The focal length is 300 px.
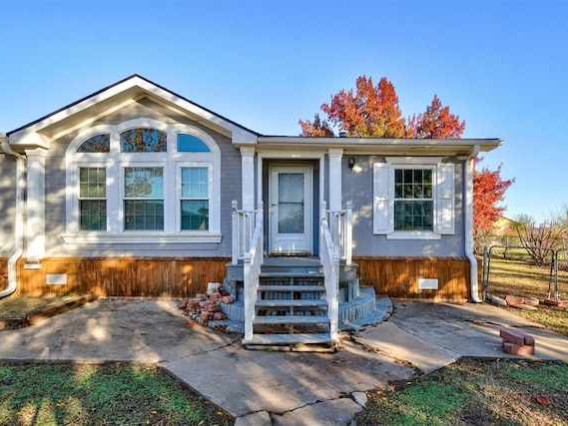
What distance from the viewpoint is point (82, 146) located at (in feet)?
21.0

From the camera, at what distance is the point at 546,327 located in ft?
14.8

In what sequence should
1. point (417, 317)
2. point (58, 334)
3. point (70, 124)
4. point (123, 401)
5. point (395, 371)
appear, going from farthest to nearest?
1. point (70, 124)
2. point (417, 317)
3. point (58, 334)
4. point (395, 371)
5. point (123, 401)

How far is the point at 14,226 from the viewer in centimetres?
647

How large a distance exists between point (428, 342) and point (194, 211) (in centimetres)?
484

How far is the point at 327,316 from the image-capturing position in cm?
410

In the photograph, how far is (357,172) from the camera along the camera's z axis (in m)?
6.46

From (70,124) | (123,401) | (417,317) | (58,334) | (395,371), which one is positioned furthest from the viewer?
(70,124)

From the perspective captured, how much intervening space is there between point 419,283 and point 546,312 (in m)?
2.16

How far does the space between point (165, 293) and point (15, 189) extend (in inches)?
155

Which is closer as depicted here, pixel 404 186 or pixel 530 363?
pixel 530 363

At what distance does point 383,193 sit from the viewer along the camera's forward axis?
6.43 m

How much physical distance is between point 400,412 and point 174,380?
2.12 metres

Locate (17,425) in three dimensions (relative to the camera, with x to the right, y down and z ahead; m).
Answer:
(-2.02, 1.62, 2.34)

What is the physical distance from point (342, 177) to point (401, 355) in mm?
3851

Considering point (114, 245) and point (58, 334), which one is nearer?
point (58, 334)

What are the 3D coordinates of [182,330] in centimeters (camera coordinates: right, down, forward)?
(-147, 171, 438)

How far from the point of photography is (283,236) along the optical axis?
21.8 ft

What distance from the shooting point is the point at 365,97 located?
52.2 feet

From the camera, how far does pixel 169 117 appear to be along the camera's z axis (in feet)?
20.9

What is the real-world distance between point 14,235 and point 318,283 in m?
6.46

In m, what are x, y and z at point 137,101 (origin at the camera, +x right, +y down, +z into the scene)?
(-3.09, -2.36, 6.41)
